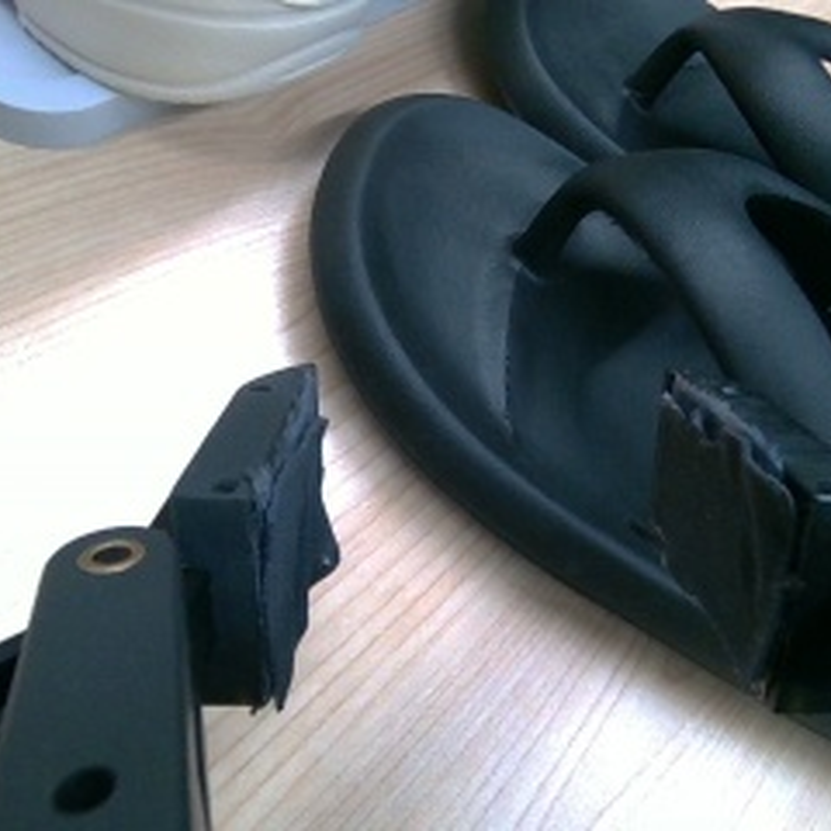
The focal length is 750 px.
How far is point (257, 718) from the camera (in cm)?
14.7
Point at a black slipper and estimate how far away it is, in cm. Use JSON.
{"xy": [514, 323], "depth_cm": 19.0}
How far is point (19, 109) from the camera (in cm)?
16.2
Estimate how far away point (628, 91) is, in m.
0.24
